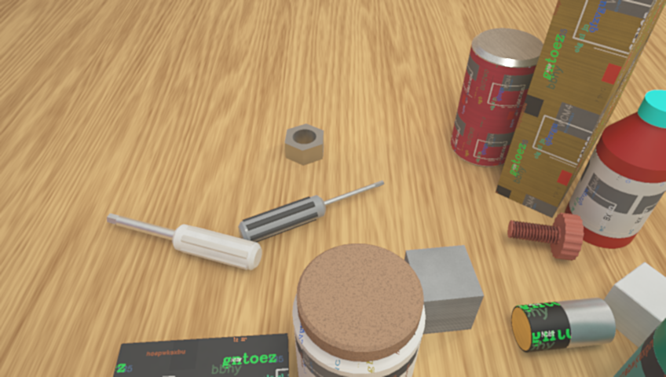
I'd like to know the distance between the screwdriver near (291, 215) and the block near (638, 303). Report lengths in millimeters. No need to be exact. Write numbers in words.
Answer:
two hundred seventy-one millimetres
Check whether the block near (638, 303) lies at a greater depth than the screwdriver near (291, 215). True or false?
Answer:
false
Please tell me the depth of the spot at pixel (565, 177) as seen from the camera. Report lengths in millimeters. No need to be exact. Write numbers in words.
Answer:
four hundred twenty-three millimetres
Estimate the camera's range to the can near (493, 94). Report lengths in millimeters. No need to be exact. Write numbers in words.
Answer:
four hundred forty-five millimetres
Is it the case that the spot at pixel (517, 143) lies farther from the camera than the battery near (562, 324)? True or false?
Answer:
true
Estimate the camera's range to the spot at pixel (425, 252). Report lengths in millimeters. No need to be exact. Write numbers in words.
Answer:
three hundred seventy-one millimetres
